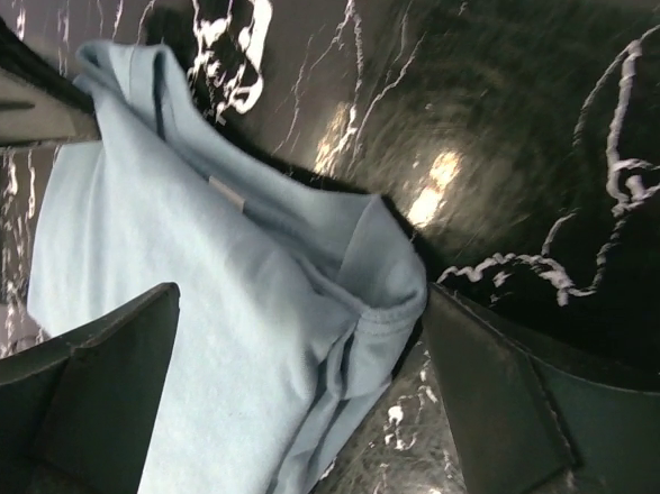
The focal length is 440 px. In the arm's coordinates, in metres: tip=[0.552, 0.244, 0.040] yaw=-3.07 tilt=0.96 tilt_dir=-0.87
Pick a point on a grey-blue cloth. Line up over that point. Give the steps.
Grey-blue cloth: pixel (301, 280)
Spot straight below the gripper: (306, 289)
Error right in the picture ≈ -0.005 m
Error up in the picture ≈ 0.002 m
Picture right, in the arm's axes = (cos(yaw), sin(yaw)) = (cos(-3.07), sin(-3.07)) = (-0.997, -0.072)
Picture up, in the arm's axes = (-sin(yaw), cos(yaw)) = (0.072, -0.997)
Move = error right * picture right + error up * picture up = -0.005 * (-0.997, -0.072) + 0.002 * (0.072, -0.997) = (0.005, -0.002) m
Target = tip + move = (0.552, 0.244) + (0.005, -0.002) = (0.557, 0.242) m
Distance to move = sqrt(0.005^2 + (-0.002)^2) = 0.005 m
Lined up before the move (within 0.02 m)? 0.005 < 0.02, so yes
